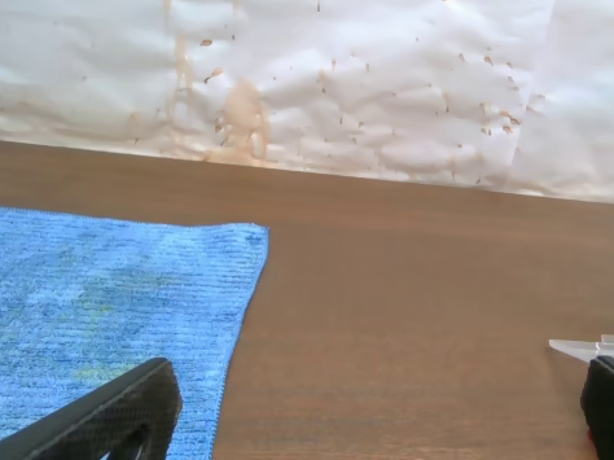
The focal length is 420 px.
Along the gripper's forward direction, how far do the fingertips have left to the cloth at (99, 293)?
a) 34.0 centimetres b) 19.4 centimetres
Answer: b
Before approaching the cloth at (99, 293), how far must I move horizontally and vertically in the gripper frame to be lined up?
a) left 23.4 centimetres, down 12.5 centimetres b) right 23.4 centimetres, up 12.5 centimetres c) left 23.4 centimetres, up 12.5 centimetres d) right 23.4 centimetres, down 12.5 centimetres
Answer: a
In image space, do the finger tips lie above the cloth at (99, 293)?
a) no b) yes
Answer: a
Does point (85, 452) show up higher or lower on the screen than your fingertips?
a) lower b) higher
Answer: a
